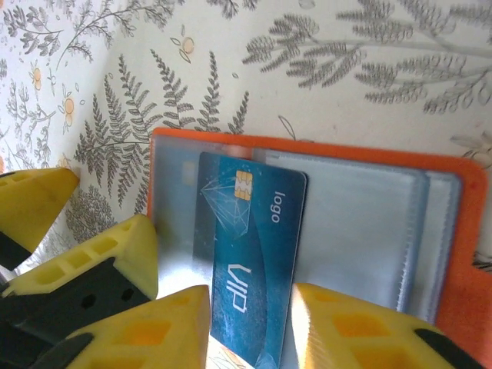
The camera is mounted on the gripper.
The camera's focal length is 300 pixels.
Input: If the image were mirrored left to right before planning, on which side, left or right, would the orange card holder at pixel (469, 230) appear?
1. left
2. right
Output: 1.
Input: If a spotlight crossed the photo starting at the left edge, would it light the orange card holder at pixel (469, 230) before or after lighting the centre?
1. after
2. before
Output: 1.
